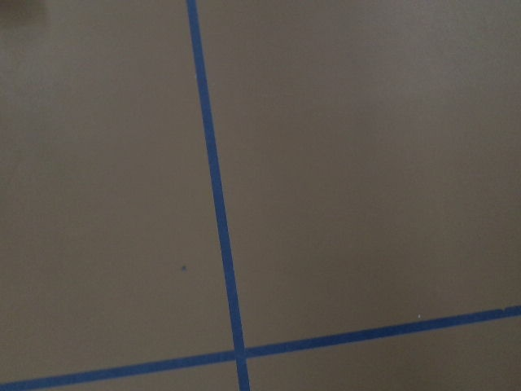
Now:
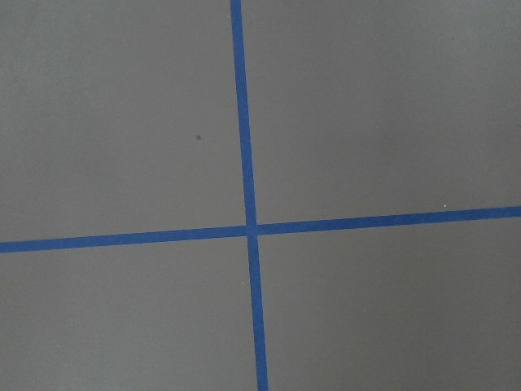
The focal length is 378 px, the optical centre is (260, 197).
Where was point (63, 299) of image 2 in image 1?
out of view
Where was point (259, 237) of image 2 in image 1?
[247, 360]
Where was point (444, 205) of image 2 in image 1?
[419, 315]
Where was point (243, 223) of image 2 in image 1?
[231, 348]
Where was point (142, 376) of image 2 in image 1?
out of view
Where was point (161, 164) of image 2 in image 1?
[149, 296]
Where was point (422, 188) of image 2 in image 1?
[397, 301]
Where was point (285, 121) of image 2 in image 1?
[265, 246]
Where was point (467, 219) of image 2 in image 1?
[441, 327]
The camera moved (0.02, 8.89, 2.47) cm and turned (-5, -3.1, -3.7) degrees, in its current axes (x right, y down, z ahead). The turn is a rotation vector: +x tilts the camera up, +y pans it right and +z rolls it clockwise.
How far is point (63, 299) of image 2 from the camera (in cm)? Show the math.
Same point in image 1: out of view, so can't triangulate
Depth by eye: about 36.3 cm
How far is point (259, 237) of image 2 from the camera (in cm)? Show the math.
Same point in image 1: (247, 360)
Lens distortion: small
Without the rotation = (247, 360) rotated by (5, 3.1, 3.7) degrees = (258, 322)
Disparity in y = 322 - 237 = 85 px
Pixels from centre = 322 - 197 = 125 px
Depth = (focal length * move down - pixels from centre * move ahead) / disparity = (378 * 8.89 - 125 * 2.47) / 85 = (3360.42 - 308.75) / 85 = 3051.67 / 85 = 35.9 cm
